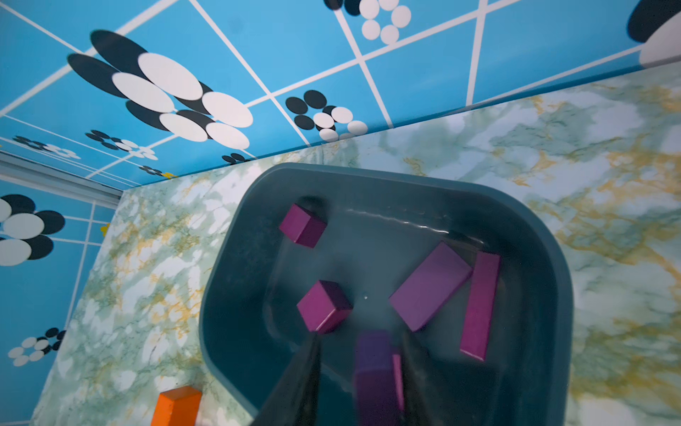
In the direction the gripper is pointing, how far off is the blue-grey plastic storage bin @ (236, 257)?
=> 11.6 cm
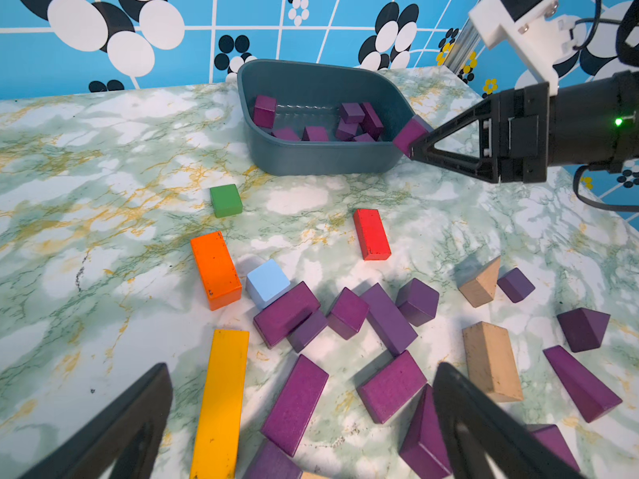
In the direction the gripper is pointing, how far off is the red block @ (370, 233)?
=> 21.8 cm
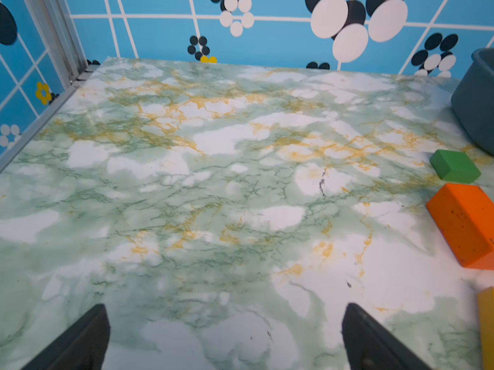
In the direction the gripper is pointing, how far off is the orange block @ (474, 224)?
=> 8.5 cm
